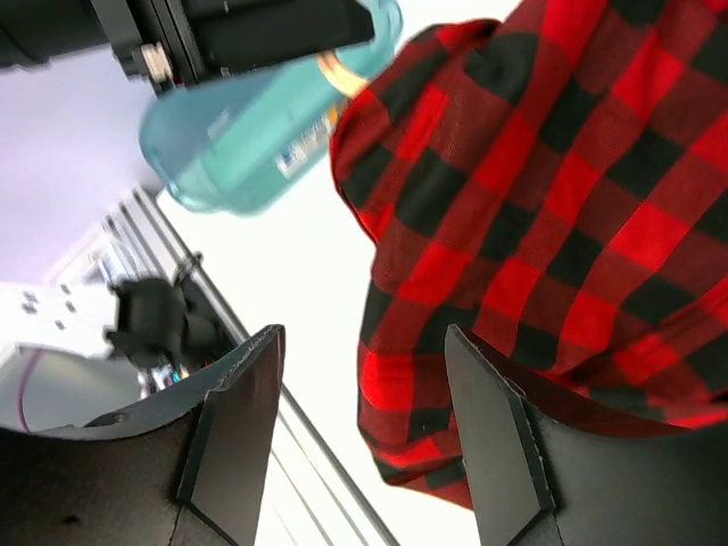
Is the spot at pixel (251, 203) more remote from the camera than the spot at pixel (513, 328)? yes
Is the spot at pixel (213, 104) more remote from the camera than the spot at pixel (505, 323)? yes
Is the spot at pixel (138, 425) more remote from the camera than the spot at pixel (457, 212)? no
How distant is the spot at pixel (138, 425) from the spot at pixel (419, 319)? approximately 8in
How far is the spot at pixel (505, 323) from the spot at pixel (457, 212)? approximately 4in
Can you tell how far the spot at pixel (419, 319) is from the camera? approximately 10in
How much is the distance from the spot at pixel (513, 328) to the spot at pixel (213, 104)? approximately 23in
